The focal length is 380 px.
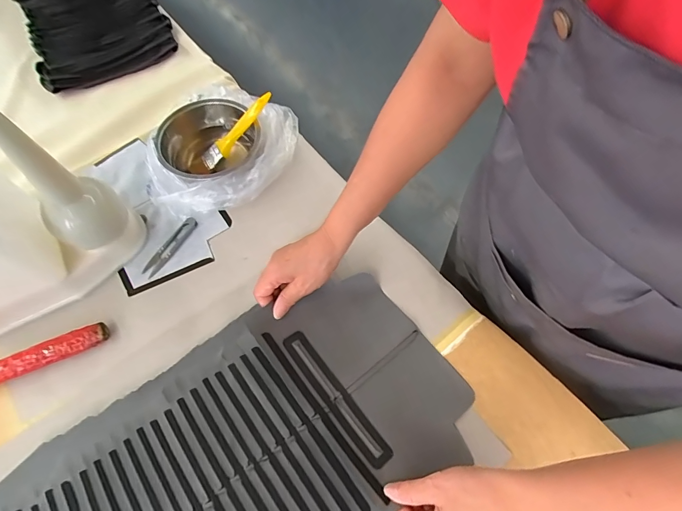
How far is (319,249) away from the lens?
1.450ft

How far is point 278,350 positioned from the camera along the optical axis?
469 millimetres

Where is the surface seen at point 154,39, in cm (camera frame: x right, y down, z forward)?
(-36.1, -41.6, 73.8)

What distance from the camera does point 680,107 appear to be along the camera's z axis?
0.163 metres

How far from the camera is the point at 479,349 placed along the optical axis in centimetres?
48.3

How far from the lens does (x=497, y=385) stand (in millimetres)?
462

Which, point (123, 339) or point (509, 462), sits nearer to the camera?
point (509, 462)

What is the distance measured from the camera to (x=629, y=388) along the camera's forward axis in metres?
0.461

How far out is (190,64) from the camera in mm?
720

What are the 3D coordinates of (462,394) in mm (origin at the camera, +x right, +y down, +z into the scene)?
(146, 168, 460)

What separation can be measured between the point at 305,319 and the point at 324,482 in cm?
18.2

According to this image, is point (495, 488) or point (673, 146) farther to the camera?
point (495, 488)

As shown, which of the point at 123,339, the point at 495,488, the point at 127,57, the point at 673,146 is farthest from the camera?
the point at 127,57

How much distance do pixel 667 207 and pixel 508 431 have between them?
1.086 ft

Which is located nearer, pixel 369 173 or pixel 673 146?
pixel 673 146

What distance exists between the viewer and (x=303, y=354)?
0.469 metres

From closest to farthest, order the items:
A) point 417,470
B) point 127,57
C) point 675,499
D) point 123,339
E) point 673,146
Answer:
point 673,146
point 675,499
point 417,470
point 123,339
point 127,57

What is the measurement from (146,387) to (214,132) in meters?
0.396

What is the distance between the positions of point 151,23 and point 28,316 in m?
0.587

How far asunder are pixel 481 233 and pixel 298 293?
0.257 metres

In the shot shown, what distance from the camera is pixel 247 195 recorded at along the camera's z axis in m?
0.549

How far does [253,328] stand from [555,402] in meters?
0.367

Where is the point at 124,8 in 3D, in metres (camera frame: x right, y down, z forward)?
(-0.422, -0.481, 0.746)
